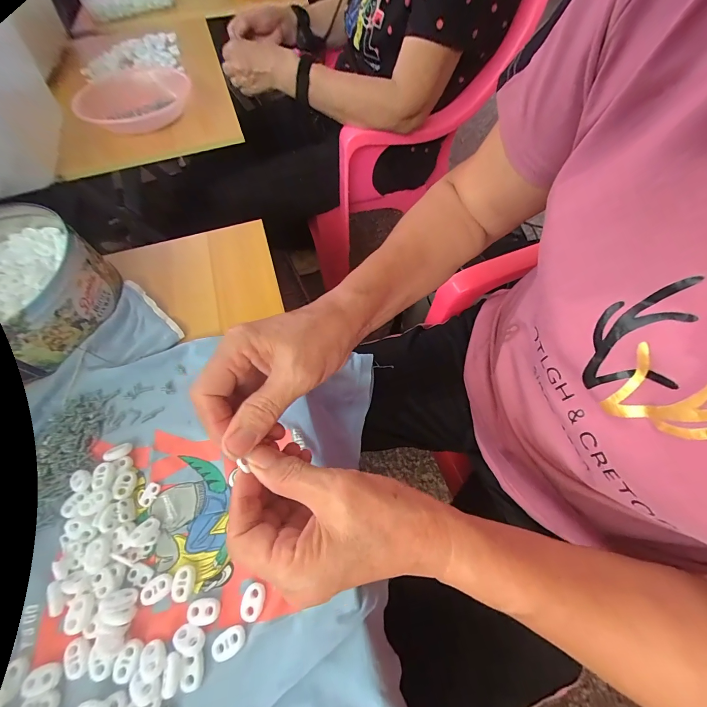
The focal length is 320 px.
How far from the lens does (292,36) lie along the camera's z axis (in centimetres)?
75.1

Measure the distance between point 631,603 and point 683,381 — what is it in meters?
0.128

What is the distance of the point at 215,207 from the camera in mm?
712

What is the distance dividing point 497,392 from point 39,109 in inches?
35.38

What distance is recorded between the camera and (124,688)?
0.699 feet

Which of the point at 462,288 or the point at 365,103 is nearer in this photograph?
the point at 462,288

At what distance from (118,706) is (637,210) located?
424mm

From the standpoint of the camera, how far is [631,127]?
167 mm

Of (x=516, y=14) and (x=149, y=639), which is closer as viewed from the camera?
(x=149, y=639)

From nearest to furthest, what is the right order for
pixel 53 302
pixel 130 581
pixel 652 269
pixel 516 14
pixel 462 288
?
pixel 652 269 < pixel 130 581 < pixel 53 302 < pixel 462 288 < pixel 516 14

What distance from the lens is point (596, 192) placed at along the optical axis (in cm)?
18.0

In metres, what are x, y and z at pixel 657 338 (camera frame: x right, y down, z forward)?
(0.165, -0.008, 0.174)

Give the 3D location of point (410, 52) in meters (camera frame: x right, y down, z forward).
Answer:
(0.094, -0.497, 0.531)

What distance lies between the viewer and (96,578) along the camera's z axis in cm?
23.9

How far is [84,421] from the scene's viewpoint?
300 mm

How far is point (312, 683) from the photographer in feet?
0.690

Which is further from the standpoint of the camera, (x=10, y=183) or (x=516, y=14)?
(x=516, y=14)

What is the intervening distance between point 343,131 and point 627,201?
0.553 metres

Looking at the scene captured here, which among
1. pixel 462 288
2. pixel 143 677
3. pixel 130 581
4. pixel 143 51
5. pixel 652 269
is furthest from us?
pixel 143 51

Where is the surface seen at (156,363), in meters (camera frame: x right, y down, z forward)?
(-0.201, 0.010, 0.328)

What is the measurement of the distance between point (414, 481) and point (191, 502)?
59.8cm

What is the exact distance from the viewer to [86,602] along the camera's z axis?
0.756 feet

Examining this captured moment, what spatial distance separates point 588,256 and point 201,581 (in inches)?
13.60
